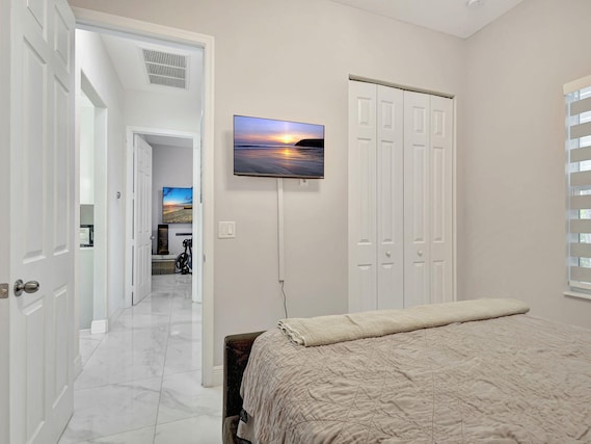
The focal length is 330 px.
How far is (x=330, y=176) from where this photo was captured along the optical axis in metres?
2.74

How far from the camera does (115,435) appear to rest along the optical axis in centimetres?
183

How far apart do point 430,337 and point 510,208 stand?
2.05m

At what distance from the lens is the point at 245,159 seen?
2.41m

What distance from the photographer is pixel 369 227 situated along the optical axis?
292 centimetres

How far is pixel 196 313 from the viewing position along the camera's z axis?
4324 millimetres

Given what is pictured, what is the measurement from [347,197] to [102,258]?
262 centimetres

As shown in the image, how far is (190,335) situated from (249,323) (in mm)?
1300

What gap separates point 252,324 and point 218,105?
1647mm

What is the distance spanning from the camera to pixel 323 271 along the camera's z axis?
2.71 metres

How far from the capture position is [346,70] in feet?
9.15

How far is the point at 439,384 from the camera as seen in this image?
0.96 m

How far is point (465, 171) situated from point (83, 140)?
4.06 metres

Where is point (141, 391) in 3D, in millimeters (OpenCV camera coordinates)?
(-1068, 1178, 2311)

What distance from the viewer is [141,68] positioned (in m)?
4.05

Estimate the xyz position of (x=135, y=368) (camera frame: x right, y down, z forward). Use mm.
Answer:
(-1283, 1177, 2669)

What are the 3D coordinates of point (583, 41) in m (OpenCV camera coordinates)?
(2.05, -1.28, 2.32)

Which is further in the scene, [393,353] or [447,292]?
[447,292]

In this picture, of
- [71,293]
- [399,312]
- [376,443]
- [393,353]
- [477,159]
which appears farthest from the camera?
[477,159]

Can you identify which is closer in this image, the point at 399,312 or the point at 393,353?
the point at 393,353

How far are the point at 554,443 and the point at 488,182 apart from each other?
110 inches

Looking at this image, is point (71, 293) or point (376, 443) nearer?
point (376, 443)

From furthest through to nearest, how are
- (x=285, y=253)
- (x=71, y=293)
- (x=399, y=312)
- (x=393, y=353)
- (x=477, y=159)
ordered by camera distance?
(x=477, y=159) > (x=285, y=253) > (x=71, y=293) > (x=399, y=312) > (x=393, y=353)
